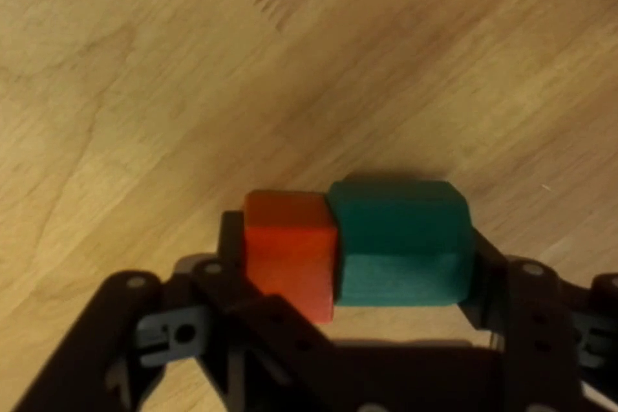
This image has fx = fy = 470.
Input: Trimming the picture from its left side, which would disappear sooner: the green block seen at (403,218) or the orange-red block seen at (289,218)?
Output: The orange-red block
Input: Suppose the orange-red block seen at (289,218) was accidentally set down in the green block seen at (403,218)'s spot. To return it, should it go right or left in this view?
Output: Left
